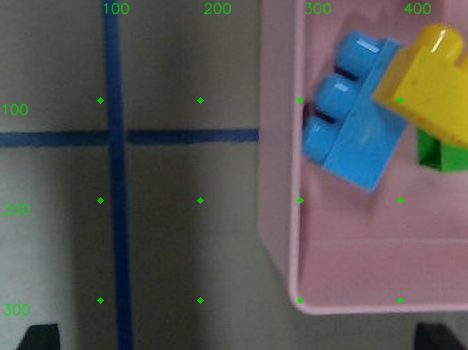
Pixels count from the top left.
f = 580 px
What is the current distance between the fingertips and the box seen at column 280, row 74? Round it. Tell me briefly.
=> 19 cm, roughly.
